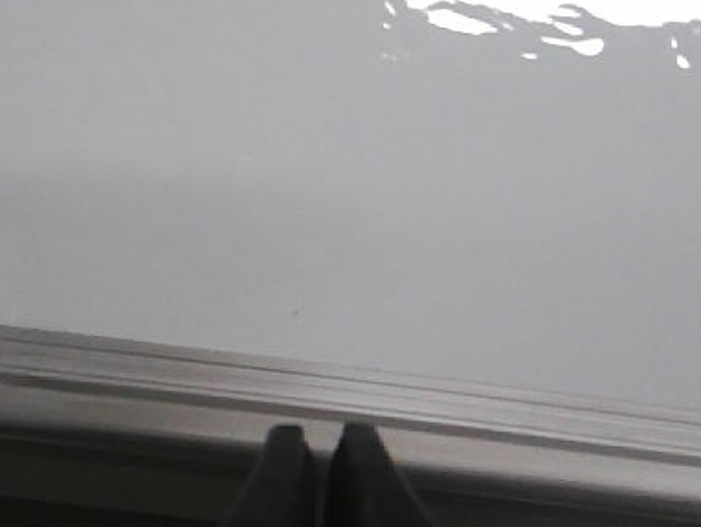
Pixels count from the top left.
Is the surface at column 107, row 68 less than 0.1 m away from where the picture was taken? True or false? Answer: false
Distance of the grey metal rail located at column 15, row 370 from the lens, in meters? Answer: Somewhere near 0.186 m.
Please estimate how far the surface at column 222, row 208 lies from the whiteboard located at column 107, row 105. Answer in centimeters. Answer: ~3.5 cm
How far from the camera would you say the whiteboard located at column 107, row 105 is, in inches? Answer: That's 7.8 in.
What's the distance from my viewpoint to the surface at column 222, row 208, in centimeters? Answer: 19.6 cm.
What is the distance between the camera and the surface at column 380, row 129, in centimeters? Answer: Maybe 19.8 cm.
